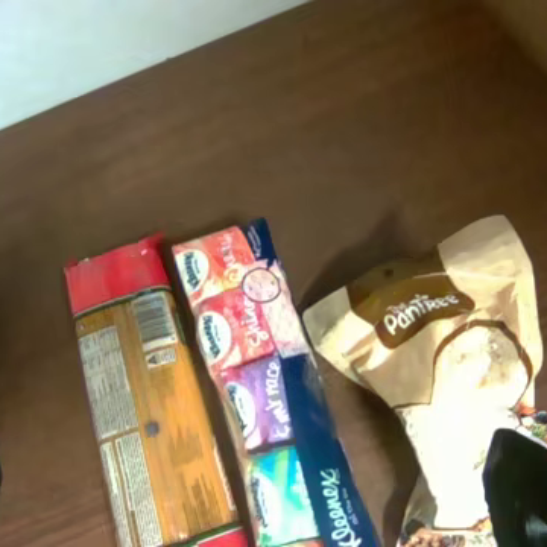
Question: How far does the TCP still need to travel forward to reach the level of the multicolour pack located at column 303, row 496? Use centimeters. Use a full sentence.
Answer: For the fingertips to be even with the multicolour pack located at column 303, row 496, the arm must advance 13.2 cm.

Question: Aligning with the multicolour pack located at column 303, row 496. Lateral correction? Vertical correction? Use centimeters. Use a full sentence.
Answer: To face the multicolour pack located at column 303, row 496 head-on, the hand should translate 3.4 cm to the right and 16.3 cm down.

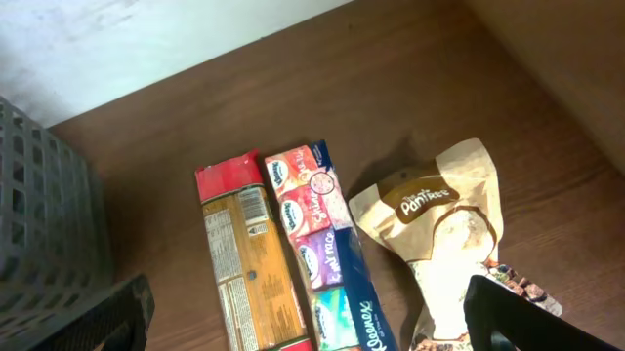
Question: How far does the TCP still need to travel forward to reach the level of the multicolour pack located at column 348, row 317? Use centimeters. Use a full sentence.
Answer: For the fingertips to be even with the multicolour pack located at column 348, row 317, the arm must advance 13.2 cm.

Question: Aligning with the multicolour pack located at column 348, row 317. Lateral correction? Vertical correction? Use centimeters. Use a full sentence.
Answer: To face the multicolour pack located at column 348, row 317 head-on, the hand should translate 3.4 cm to the right and 16.3 cm down.

